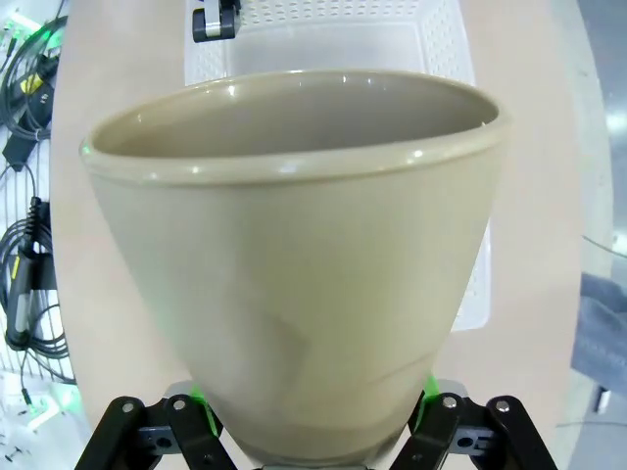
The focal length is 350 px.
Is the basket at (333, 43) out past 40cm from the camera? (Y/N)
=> N
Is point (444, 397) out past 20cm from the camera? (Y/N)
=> N
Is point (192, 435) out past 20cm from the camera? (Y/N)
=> N
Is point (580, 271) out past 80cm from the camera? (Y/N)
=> N
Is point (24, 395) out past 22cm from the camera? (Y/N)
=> Y
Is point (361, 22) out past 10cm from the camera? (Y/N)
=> Y
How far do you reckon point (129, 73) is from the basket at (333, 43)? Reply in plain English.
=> Around 20.8cm, point to point.
